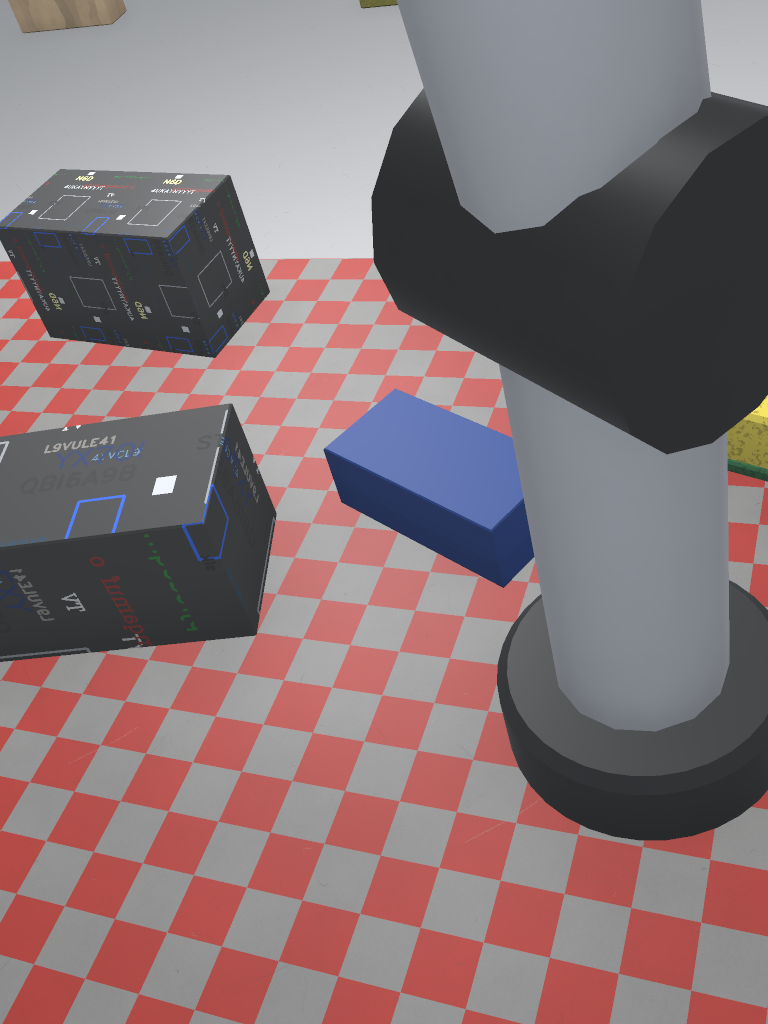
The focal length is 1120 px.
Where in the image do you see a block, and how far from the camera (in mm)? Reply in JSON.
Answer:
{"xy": [436, 483], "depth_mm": 446}

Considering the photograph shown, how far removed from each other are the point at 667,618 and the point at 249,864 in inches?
6.69

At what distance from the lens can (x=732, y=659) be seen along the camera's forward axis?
355 millimetres

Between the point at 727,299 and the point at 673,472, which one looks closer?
the point at 727,299

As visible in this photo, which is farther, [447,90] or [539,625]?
[539,625]

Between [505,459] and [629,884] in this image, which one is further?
[505,459]

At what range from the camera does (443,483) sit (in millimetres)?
445

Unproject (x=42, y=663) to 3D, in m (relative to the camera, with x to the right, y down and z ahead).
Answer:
(-0.143, 0.064, 0.470)

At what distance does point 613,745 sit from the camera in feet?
1.12

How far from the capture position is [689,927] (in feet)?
1.09

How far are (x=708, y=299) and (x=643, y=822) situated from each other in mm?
183

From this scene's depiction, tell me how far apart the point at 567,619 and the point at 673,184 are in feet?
0.48

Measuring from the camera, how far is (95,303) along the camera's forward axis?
615 mm

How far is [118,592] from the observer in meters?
0.44

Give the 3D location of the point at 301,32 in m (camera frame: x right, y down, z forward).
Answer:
(-0.197, -1.147, 2.676)

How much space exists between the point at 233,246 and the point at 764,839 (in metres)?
0.41

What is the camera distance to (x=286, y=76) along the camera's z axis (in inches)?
98.66

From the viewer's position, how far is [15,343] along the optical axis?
0.66 m
